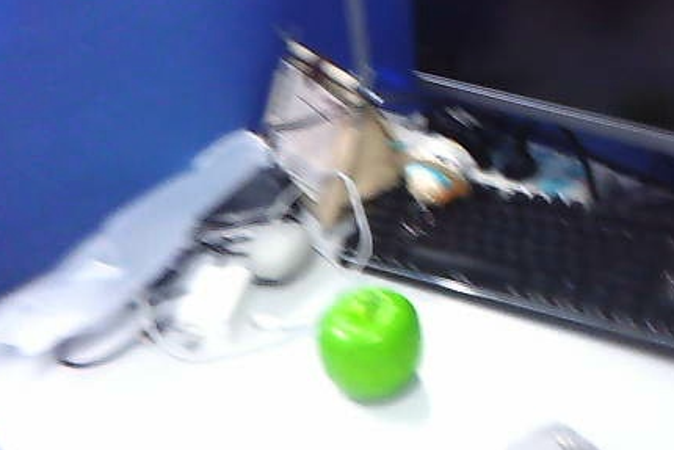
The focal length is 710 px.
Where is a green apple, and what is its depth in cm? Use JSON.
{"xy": [370, 334], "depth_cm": 50.3}
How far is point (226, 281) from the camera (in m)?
0.63
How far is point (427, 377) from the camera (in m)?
0.56
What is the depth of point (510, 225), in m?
0.65
